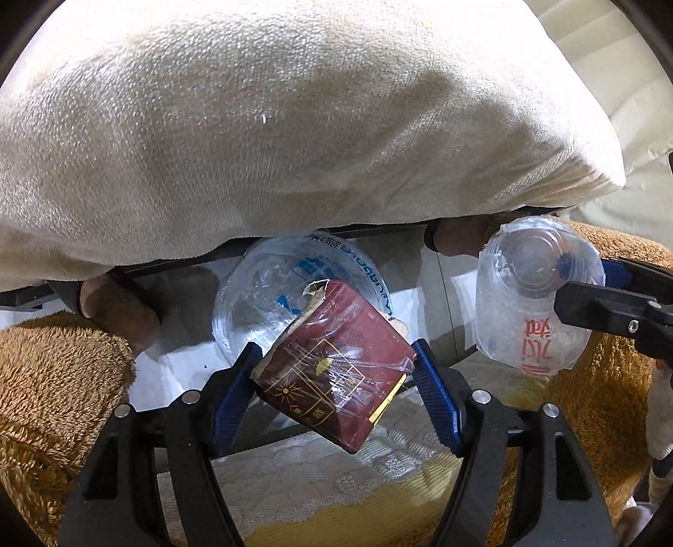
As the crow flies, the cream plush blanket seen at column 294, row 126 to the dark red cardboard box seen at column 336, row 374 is 3.5 inches.
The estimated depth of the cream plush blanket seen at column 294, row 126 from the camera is 2.9 inches.
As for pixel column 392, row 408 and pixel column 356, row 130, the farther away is pixel column 392, row 408.
